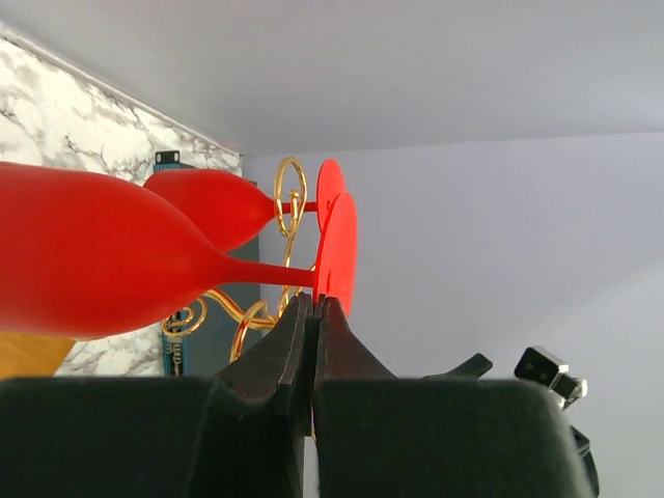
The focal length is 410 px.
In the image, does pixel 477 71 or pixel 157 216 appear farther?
pixel 477 71

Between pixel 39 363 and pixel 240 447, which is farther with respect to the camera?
pixel 39 363

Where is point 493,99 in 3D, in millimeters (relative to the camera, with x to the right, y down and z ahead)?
(247, -243, 633)

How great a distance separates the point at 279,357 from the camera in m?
0.089

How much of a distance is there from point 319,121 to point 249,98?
149 millimetres

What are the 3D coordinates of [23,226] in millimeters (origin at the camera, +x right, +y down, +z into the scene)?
(-87, -8, 112)

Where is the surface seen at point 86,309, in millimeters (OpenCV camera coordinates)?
(-73, 16, 118)

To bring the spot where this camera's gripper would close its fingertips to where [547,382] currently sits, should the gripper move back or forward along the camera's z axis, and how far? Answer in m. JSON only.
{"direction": "forward", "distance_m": 0.300}

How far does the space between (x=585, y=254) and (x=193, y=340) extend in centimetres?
74.3

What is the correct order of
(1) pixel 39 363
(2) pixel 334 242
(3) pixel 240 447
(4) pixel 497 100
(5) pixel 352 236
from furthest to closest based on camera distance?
(4) pixel 497 100
(1) pixel 39 363
(5) pixel 352 236
(2) pixel 334 242
(3) pixel 240 447

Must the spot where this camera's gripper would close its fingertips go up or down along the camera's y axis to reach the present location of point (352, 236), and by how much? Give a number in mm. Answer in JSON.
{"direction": "up", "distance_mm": 28}

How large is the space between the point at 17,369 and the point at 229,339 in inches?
15.85

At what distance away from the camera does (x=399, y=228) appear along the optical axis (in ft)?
2.889

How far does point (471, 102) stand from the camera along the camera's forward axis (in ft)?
2.108

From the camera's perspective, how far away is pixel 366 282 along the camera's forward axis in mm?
895

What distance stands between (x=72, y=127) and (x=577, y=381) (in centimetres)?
65.6

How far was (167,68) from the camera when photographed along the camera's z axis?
528 millimetres

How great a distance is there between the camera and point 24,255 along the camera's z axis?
4.37 inches

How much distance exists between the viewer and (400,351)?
0.872m

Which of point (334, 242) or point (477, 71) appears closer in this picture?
point (334, 242)

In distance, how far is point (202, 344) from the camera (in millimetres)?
694

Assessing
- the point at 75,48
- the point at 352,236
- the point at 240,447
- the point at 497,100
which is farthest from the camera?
the point at 497,100

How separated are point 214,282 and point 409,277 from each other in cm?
76.0

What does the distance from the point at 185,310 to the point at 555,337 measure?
0.691 metres

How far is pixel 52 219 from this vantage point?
114mm

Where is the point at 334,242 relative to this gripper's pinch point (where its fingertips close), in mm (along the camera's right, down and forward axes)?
(6, -24, 15)

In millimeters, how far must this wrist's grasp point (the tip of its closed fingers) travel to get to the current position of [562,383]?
408
